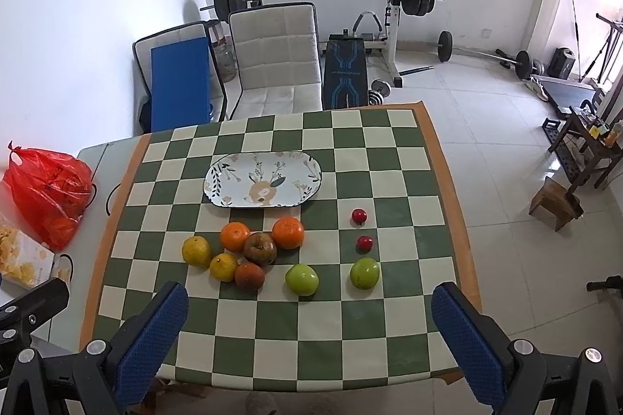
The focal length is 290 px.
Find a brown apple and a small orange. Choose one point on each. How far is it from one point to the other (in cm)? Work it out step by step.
Brown apple: at (260, 249), depth ≈ 53.0 cm
Small orange: at (286, 230), depth ≈ 55.6 cm
Offset in the image plane ≈ 5.8 cm
Depth offset = 55.6 − 53.0 = 2.6 cm
Total distance = √(offset in the image plane² + depth offset²) = √(5.8² + 2.6²) = 6.4 cm
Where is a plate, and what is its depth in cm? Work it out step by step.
Location: (244, 179)
Opposite edges: (204, 181), (321, 178)
Span in pixels = √((321 − 204)² + (181 − 178)²) = 117 px
Real span ≈ 27.7 cm
Distance = focal length × real span / span in pixels = 290 × 27.7 / 117 = 68.7 cm
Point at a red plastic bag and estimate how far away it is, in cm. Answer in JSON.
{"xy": [63, 183], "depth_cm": 60.1}
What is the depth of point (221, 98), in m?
1.372
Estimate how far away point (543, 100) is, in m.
1.912
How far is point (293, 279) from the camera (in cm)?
50.6
